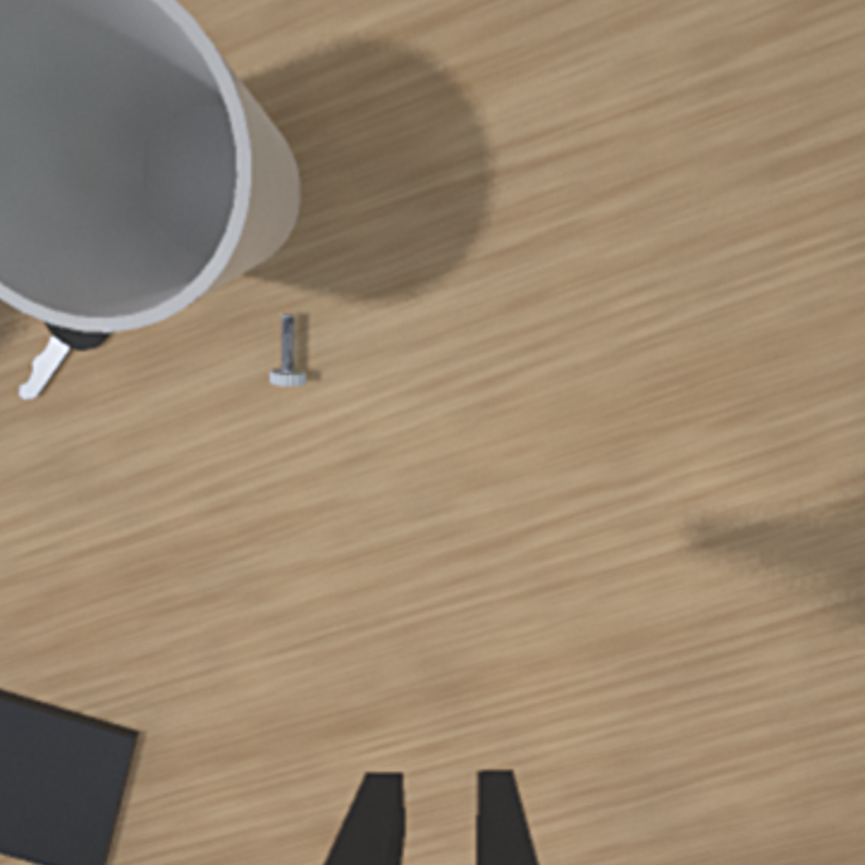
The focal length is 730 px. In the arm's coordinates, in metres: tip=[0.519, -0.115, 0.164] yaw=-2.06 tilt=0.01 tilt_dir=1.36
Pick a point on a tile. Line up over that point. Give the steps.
Tile: at (25, 777)
Where the gripper would land: (468, 514)
Offset right in the picture ≈ -0.189 m
Offset up in the picture ≈ -0.111 m
Picture right, in the arm's axes = (cos(yaw), sin(yaw)) = (cos(-2.06), sin(-2.06)) = (-0.470, -0.883)
Picture up, in the arm's axes = (-sin(yaw), cos(yaw)) = (0.883, -0.470)
Move = offset right × picture right + offset up × picture up = -0.189 × (-0.470, -0.883) + (-0.111) × (0.883, -0.470) = (-0.009, 0.219) m
Goal = tip + move = (0.519, -0.115) + (-0.009, 0.219) = (0.510, 0.104) m
Distance to move = √((-0.009)² + 0.219²) = 0.219 m
Already lined up (within 0.02 m)? 0.219 ≥ 0.02, so no
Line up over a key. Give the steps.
Key: at (58, 354)
Where the gripper would land: (468, 514)
Offset right in the picture ≈ -0.140 m
Offset up in the picture ≈ 0.064 m
Picture right, in the arm's axes = (cos(yaw), sin(yaw)) = (cos(-2.06), sin(-2.06)) = (-0.470, -0.883)
Picture up, in the arm's axes = (-sin(yaw), cos(yaw)) = (0.883, -0.470)
Move = offset right × picture right + offset up × picture up = -0.140 × (-0.470, -0.883) + 0.064 × (0.883, -0.470) = (0.122, 0.094) m
Goal = tip + move = (0.519, -0.115) + (0.122, 0.094) = (0.641, -0.021) m
Distance to move = √(0.122² + 0.094²) = 0.154 m
Already lined up (within 0.02 m)? 0.154 ≥ 0.02, so no
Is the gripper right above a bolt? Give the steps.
Bolt: at (287, 357)
Where the gripper would land: (468, 514)
Offset right in the picture ≈ -0.058 m
Offset up in the picture ≈ 0.061 m
Picture right, in the arm's axes = (cos(yaw), sin(yaw)) = (cos(-2.06), sin(-2.06)) = (-0.470, -0.883)
Picture up, in the arm's axes = (-sin(yaw), cos(yaw)) = (0.883, -0.470)
Move = offset right × picture right + offset up × picture up = -0.058 × (-0.470, -0.883) + 0.061 × (0.883, -0.470) = (0.081, 0.023) m
Goal = tip + move = (0.519, -0.115) + (0.081, 0.023) = (0.600, -0.092) m
Distance to move = √(0.081² + 0.023²) = 0.084 m
Lined up (within 0.02 m)? 0.084 ≥ 0.02, so no
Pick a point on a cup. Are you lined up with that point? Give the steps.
Cup: at (87, 142)
Where the gripper would land: (468, 514)
Offset right in the picture ≈ -0.102 m
Offset up in the picture ≈ 0.126 m
Picture right, in the arm's axes = (cos(yaw), sin(yaw)) = (cos(-2.06), sin(-2.06)) = (-0.470, -0.883)
Picture up, in the arm's axes = (-sin(yaw), cos(yaw)) = (0.883, -0.470)
Move = offset right × picture right + offset up × picture up = -0.102 × (-0.470, -0.883) + 0.126 × (0.883, -0.470) = (0.159, 0.031) m
Goal = tip + move = (0.519, -0.115) + (0.159, 0.031) = (0.678, -0.084) m
Distance to move = √(0.159² + 0.031²) = 0.162 m
Lined up (within 0.02 m)? 0.162 ≥ 0.02, so no
